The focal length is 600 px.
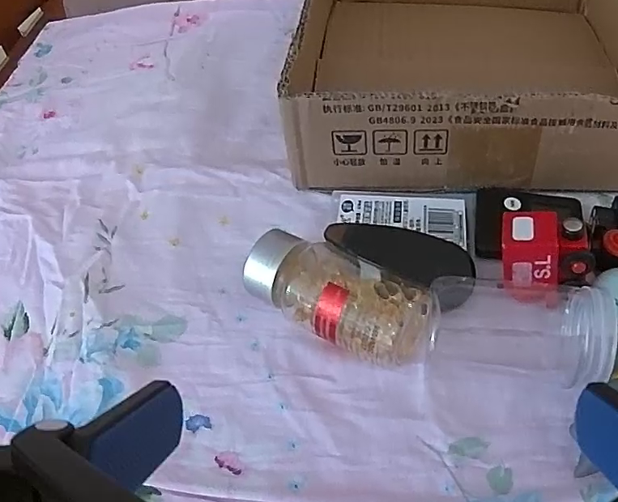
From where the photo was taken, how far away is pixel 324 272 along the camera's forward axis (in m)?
0.298

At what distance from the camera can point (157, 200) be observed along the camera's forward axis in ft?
1.297

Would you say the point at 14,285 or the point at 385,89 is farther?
the point at 385,89

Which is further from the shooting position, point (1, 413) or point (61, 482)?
point (1, 413)

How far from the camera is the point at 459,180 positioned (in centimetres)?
36.8

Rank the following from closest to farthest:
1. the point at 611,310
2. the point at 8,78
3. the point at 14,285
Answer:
the point at 611,310 < the point at 14,285 < the point at 8,78

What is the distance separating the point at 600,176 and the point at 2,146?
17.98 inches

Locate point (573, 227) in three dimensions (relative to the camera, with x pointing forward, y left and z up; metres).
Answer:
(0.288, -0.134, 0.012)

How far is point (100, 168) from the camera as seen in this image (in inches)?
16.59

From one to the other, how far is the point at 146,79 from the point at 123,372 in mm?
274

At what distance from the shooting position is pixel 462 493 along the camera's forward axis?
0.259 meters

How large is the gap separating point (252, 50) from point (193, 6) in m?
0.116

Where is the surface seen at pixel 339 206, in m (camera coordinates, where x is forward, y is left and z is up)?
(0.367, -0.019, 0.027)

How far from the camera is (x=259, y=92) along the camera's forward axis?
1.519 ft

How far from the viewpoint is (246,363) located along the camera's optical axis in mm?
316

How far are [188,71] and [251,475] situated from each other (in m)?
0.344

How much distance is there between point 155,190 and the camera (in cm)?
40.1

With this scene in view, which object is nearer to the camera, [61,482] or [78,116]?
[61,482]

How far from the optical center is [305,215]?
0.378 metres

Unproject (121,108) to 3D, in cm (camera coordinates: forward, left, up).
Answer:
(46.7, 15.5, 11.5)

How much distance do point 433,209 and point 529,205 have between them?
0.200 feet

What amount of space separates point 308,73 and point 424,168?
11.0 cm

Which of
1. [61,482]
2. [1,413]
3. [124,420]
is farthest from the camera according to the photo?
[1,413]
